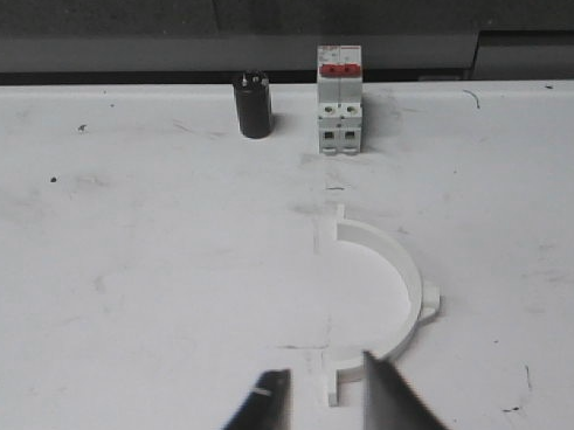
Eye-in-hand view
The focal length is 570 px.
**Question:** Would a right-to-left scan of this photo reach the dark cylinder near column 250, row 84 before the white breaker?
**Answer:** No.

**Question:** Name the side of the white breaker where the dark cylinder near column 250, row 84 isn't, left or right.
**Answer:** Right.

